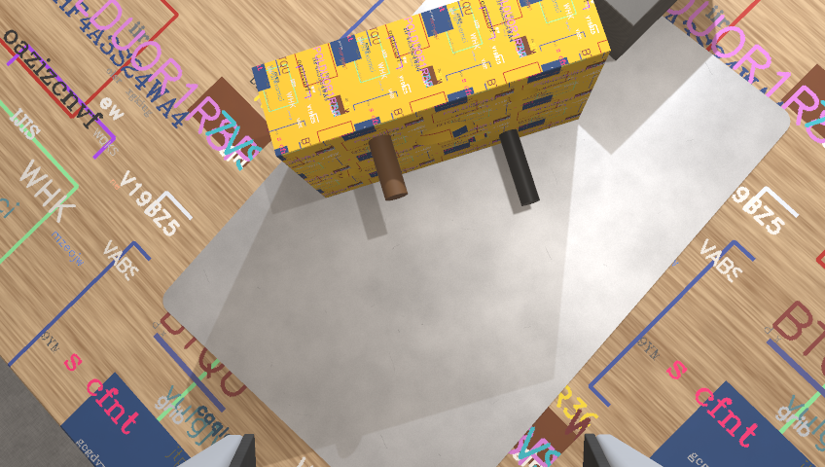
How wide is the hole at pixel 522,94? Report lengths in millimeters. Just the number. 21
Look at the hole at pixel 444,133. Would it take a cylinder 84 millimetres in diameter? no
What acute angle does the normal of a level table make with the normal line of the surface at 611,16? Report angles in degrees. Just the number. 90
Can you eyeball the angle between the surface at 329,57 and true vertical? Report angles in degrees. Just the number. 90
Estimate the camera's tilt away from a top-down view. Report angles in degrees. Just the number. 9
